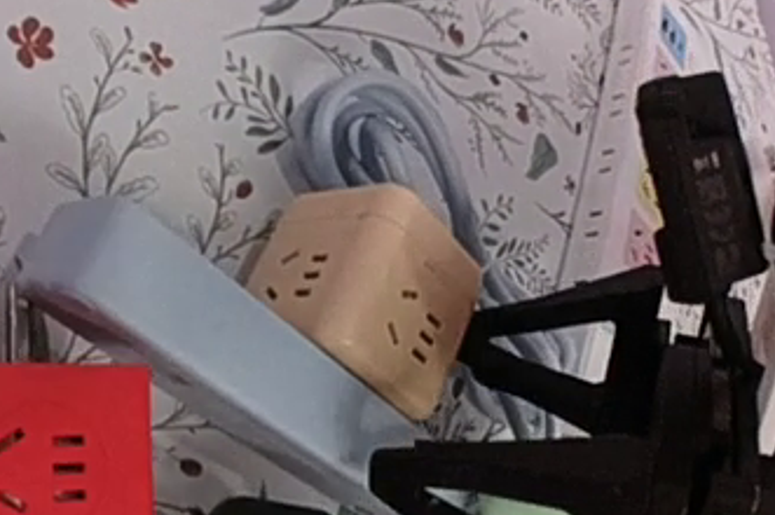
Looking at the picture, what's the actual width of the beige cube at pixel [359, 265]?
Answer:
Close to 70 mm.
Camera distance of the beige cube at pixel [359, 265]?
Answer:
Around 232 mm.
